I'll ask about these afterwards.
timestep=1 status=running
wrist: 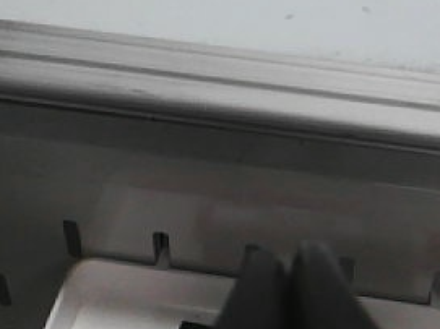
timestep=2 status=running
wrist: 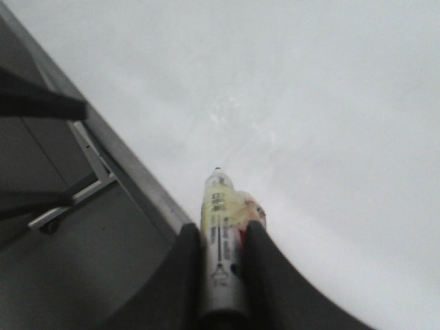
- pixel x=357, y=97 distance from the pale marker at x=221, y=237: 15.5 centimetres
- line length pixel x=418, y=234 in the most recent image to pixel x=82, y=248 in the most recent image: 126.9 centimetres
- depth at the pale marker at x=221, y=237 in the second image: 11.0 centimetres
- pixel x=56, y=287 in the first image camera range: 38.9 centimetres
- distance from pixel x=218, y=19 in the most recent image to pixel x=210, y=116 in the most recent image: 8.3 centimetres
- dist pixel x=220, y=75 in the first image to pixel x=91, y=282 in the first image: 17.0 centimetres
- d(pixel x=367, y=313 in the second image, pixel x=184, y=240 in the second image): 16.4 centimetres
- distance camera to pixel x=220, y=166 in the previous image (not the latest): 29.1 centimetres
